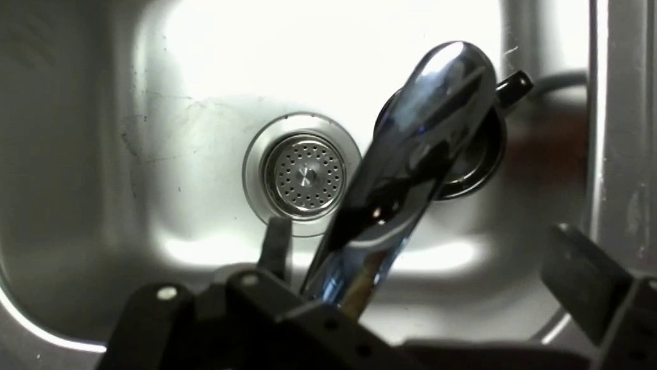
Estimate depth: the round drain at <306, 175>. 46.9 centimetres.
Compute the depth of the spot at pixel <178, 43> in camera coordinates. 48.0 centimetres.
Camera-to-spot at pixel <163, 22> range? 48.0 centimetres.
Which of these is closer to the viewer: the spot at pixel <129, 340> or the spot at pixel <598, 67>? The spot at pixel <129, 340>.
How far is the spot at pixel <437, 31> from where the picture was taken? 43.5 centimetres.
Camera-to-spot at pixel <212, 17> range? 47.3 centimetres.
Find the real distance, not the image one, between the round drain at <306, 175> and the spot at pixel <598, 67>. 27.1 centimetres.
How far does the camera sit from the spot at pixel <81, 198>? 43.8 centimetres.
